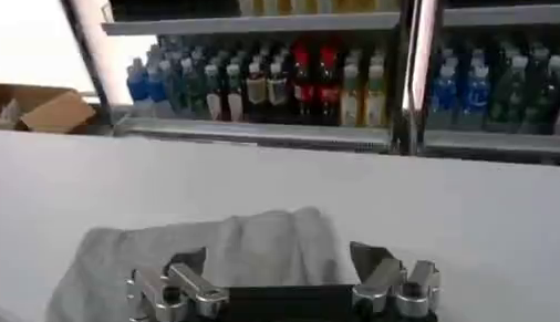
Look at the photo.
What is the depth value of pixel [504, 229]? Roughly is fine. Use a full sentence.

From the lens, pixel [504, 229] is about 0.24 meters away.

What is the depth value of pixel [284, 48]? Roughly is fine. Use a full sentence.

From the lens, pixel [284, 48] is about 1.21 meters away.

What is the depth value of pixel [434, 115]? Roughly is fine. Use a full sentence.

From the lens, pixel [434, 115] is about 1.01 meters away.

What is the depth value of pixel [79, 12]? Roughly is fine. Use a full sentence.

From the lens, pixel [79, 12] is about 1.85 meters away.

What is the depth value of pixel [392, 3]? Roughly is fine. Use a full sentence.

From the lens, pixel [392, 3] is about 0.93 meters away.

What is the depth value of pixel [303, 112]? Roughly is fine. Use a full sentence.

From the lens, pixel [303, 112] is about 1.14 meters away.

